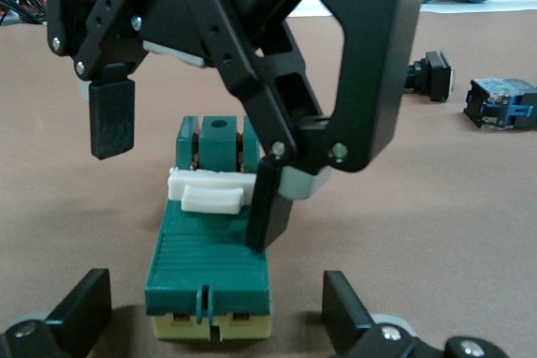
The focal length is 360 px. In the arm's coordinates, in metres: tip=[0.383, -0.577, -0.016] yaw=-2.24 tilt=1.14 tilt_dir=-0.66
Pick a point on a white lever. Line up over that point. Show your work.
White lever: at (210, 192)
Spot straight below the gripper: (217, 291)
Gap right in the image ≈ 0.000 m
Gap up in the image ≈ 0.004 m
Image right, in the arm's axes = (cos(yaw), sin(yaw)) = (cos(-2.24), sin(-2.24)) = (-0.620, -0.784)
Image up, in the arm's axes = (-sin(yaw), cos(yaw)) = (0.784, -0.620)
Move = gap right × image right + gap up × image up = 0.000 × (-0.620, -0.784) + 0.004 × (0.784, -0.620) = (0.003, -0.002) m
New position = tip + move = (0.383, -0.577) + (0.003, -0.002) = (0.386, -0.579) m
Distance to move = √(0.003² + (-0.002)²) = 0.004 m
Lined up before moving (within 0.02 m)? 0.004 < 0.02, so yes
